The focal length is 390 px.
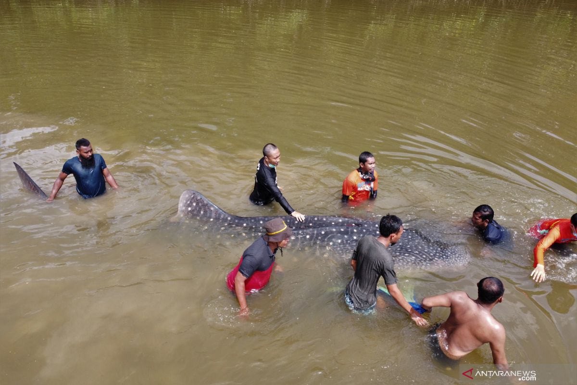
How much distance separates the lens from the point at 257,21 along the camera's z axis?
827 inches

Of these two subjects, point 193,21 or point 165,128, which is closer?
point 165,128

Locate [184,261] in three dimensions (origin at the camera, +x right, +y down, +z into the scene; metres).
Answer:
(-1.60, 1.06, 6.09)

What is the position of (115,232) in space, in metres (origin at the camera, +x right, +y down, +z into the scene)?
(-2.92, 0.68, 6.66)

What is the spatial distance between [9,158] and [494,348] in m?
9.75

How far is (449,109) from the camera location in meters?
11.4

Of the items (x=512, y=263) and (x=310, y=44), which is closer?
(x=512, y=263)

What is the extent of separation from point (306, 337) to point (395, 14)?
22.7 m

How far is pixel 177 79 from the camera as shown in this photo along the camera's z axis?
1321 cm

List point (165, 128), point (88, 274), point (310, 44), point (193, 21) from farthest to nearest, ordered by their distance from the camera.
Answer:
point (193, 21), point (310, 44), point (165, 128), point (88, 274)

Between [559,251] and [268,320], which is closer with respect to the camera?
[268,320]

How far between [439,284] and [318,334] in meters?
2.09

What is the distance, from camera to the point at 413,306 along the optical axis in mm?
5012

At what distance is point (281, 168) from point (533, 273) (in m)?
5.25

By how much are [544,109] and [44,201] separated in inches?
501

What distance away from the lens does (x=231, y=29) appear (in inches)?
770

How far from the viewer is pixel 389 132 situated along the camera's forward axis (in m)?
10.4

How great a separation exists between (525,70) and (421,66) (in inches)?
144

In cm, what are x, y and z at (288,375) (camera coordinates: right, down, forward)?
(0, 207, 446)

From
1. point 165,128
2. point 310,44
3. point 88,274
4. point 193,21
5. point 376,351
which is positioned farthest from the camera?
point 193,21

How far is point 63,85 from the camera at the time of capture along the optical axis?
12.6 meters

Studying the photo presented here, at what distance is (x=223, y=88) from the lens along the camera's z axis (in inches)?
500

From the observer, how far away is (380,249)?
458 centimetres
